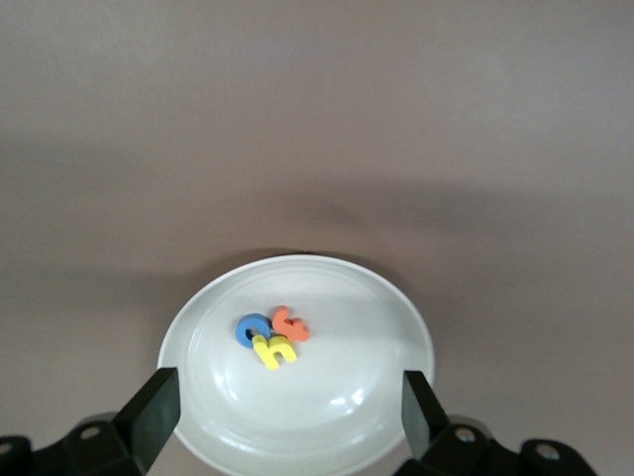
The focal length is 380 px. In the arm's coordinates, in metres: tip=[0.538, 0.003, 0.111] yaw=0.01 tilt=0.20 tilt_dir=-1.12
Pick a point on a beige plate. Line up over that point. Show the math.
Beige plate: at (387, 398)
Going straight down, the gripper lands at: (288, 278)
Error right in the image ≈ 0.076 m
Error up in the image ≈ -0.108 m
Image right, in the arm's axes = (cos(yaw), sin(yaw)) = (cos(0.01), sin(0.01)) = (1.000, 0.010)
Image up, in the arm's axes = (-sin(yaw), cos(yaw)) = (-0.010, 1.000)
Move = error right × image right + error up × image up = 0.076 × (1.000, 0.010) + (-0.108) × (-0.010, 1.000) = (0.077, -0.107) m
Target = tip + move = (0.538, 0.003) + (0.077, -0.107) = (0.615, -0.104) m
Distance to move = √(0.077² + (-0.107)²) = 0.132 m
Already lined up (within 0.02 m)? 0.132 ≥ 0.02, so no
